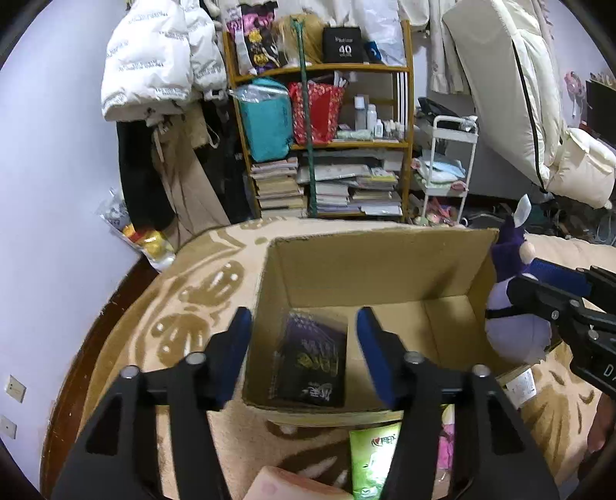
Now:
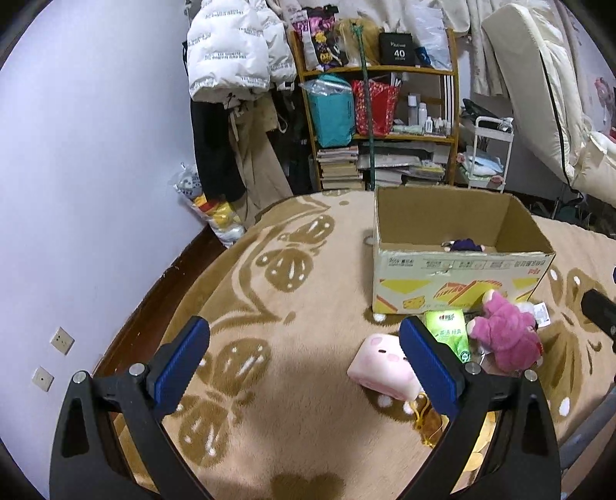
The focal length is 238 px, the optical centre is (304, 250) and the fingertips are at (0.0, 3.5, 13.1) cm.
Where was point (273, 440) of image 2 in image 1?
out of view
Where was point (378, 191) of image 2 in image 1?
[277, 244]
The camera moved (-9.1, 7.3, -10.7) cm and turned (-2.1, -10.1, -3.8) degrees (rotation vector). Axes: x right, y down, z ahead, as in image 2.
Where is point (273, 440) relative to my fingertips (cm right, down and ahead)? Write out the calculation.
In image 1: out of view, so can't triangulate
Depth by eye ≈ 19.0 cm
Right of the camera ≈ -3.3 cm
Down from the camera ≈ 20.2 cm
Offset = (right, down, depth) - fingertips = (-3.3, 20.2, 19.0) - (0.0, 3.5, 13.1) = (-3.3, 16.7, 5.9) cm
Between the fingers? no
